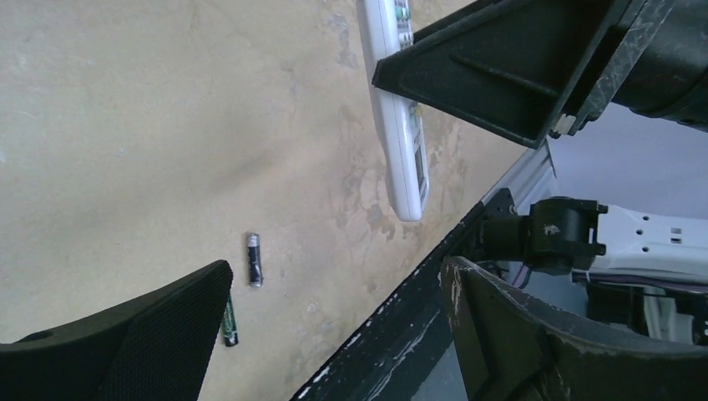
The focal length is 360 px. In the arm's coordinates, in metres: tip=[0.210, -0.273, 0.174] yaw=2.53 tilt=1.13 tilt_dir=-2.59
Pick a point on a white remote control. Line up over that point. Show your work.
White remote control: pixel (402, 150)
Going straight down, the gripper lands at: (209, 257)
Gap right in the picture ~ 0.047 m
Gap up in the picture ~ 0.059 m
Picture right, in the arm's axes = (cos(yaw), sin(yaw)) = (cos(2.53), sin(2.53)) = (-0.819, 0.574)
Picture up, in the arm's axes = (-sin(yaw), cos(yaw)) = (-0.574, -0.819)
Move = gap right * picture right + gap up * picture up = 0.047 * (-0.819, 0.574) + 0.059 * (-0.574, -0.819) = (-0.072, -0.021) m
New position = tip + move = (0.210, -0.273) + (-0.072, -0.021) = (0.138, -0.294) m
Length of the move = sqrt((-0.072)**2 + (-0.021)**2) = 0.075 m
Lined up before moving (within 0.02 m)? 0.075 >= 0.02, so no
